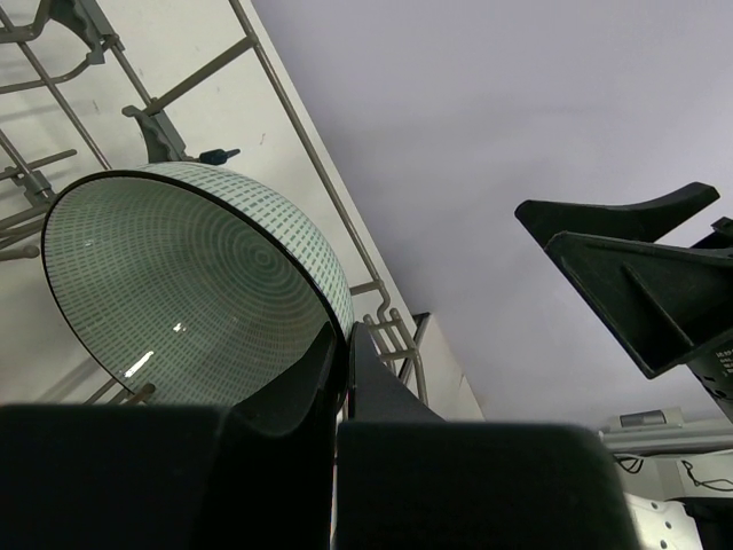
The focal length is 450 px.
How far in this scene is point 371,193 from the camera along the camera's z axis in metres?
0.649

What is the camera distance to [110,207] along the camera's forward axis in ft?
0.511

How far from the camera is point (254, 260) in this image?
18.3 centimetres

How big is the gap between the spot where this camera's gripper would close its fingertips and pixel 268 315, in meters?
0.055

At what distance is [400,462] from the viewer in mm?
31

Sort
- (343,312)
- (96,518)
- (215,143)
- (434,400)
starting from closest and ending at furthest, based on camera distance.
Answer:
1. (96,518)
2. (343,312)
3. (215,143)
4. (434,400)

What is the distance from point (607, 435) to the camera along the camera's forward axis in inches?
28.00

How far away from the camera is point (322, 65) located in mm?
579

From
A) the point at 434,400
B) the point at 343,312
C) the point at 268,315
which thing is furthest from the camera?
the point at 434,400

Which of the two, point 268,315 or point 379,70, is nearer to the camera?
point 268,315

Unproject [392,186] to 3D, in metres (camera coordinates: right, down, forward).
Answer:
(0.039, -0.130, 0.637)

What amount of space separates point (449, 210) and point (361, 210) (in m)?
0.130

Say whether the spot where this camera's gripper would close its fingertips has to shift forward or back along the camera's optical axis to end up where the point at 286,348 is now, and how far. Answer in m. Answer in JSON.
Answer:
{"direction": "forward", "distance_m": 0.035}

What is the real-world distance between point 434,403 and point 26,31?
583mm

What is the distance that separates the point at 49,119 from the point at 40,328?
0.448ft

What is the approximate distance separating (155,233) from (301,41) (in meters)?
0.491

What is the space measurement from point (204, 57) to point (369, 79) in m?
0.219

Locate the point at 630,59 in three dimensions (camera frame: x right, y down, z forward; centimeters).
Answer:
(29.0, -23.9, 48.3)

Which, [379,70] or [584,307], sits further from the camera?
[584,307]

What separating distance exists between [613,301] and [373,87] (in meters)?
0.457

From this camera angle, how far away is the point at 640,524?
1.403 feet

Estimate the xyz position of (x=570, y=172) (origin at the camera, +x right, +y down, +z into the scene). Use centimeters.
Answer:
(25.9, -13.2, 56.0)

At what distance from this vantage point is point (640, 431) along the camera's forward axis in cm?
69.2

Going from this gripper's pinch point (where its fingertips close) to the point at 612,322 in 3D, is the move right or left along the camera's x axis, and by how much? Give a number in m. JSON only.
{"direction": "right", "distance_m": 0.126}

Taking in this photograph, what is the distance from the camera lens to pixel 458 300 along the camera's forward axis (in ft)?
2.306

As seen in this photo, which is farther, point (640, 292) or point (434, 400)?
point (434, 400)

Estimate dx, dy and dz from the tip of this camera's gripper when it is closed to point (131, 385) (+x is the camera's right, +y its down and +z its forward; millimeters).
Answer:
(-89, 26, 32)
